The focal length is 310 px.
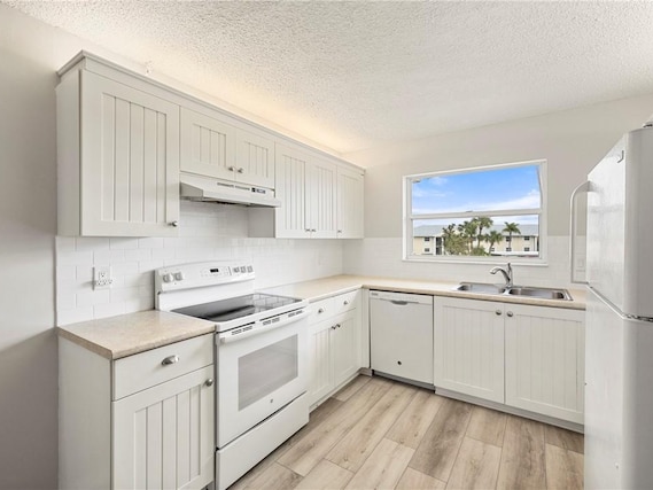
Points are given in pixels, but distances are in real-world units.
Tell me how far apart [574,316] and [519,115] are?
71.4 inches

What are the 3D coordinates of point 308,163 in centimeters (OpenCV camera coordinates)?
(-17, -77, 292)

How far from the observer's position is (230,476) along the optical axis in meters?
1.74

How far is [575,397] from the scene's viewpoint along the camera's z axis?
6.86ft

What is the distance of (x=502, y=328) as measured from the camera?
236cm

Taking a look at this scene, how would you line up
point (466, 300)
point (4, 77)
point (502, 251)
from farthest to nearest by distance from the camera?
point (502, 251)
point (466, 300)
point (4, 77)

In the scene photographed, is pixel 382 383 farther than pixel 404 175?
No

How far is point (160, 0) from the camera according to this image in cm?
153

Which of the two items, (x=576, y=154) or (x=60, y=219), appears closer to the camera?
(x=60, y=219)

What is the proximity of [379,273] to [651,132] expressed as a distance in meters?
3.00

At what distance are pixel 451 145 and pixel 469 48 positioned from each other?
1472 millimetres

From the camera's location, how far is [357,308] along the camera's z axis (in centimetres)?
302

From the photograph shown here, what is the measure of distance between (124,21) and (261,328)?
1833 mm

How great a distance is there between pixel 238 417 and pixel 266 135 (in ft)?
6.43

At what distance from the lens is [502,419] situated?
2329 mm

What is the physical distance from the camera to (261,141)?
7.91 feet

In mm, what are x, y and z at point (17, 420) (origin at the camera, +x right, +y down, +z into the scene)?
(-1546, 881, 1615)

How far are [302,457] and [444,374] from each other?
1.36 metres

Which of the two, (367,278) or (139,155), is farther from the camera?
(367,278)

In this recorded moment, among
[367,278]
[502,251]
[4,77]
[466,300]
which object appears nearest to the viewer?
[4,77]

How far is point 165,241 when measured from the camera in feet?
7.06

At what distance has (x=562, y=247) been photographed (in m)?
2.67

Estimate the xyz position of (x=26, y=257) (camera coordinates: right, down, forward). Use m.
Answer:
(-1.50, 0.06, 1.62)
